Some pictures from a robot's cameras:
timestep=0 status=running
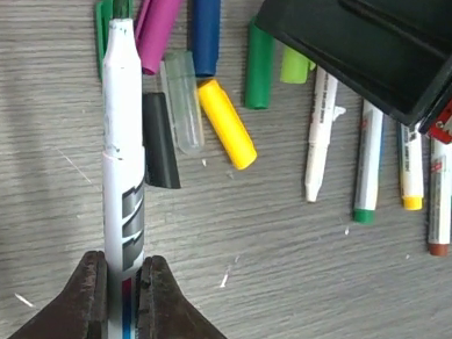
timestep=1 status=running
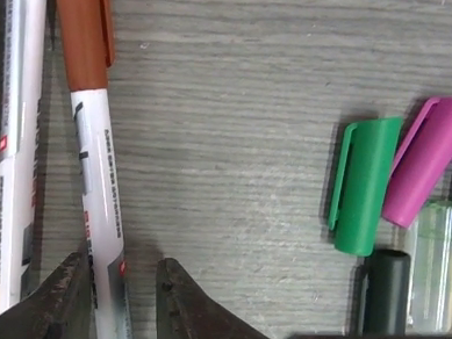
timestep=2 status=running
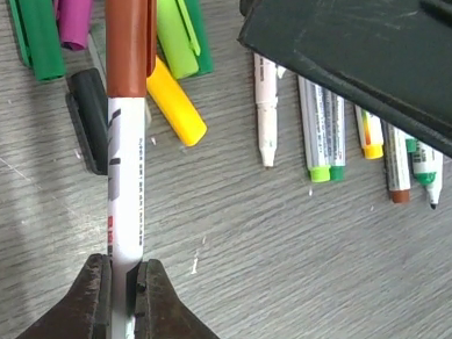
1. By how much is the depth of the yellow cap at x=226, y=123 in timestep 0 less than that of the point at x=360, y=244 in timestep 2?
2.4 inches
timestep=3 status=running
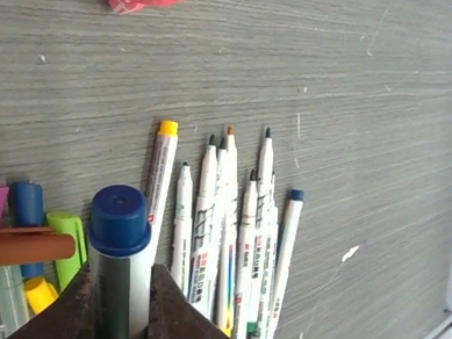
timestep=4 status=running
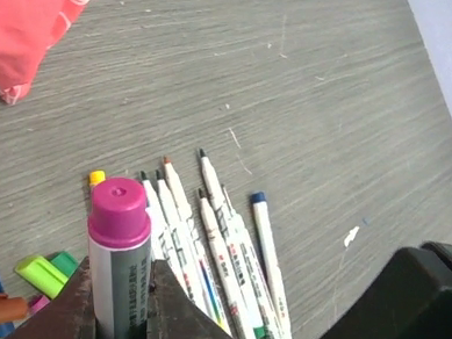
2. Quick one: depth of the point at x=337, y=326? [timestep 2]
10.9 inches
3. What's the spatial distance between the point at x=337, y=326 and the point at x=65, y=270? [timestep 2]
6.3 inches
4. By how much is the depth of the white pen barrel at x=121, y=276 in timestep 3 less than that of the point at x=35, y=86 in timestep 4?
7.8 inches
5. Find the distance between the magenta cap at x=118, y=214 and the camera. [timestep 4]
3.4 inches
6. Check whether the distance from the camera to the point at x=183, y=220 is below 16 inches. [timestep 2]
yes
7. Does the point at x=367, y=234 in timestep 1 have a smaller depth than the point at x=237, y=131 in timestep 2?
yes
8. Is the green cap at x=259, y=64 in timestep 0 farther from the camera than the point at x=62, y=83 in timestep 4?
no
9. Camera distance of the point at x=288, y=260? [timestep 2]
10.0 inches
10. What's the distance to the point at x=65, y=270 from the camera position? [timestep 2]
7.1 inches
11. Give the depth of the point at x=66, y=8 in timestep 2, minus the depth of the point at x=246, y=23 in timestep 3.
-5.1 inches
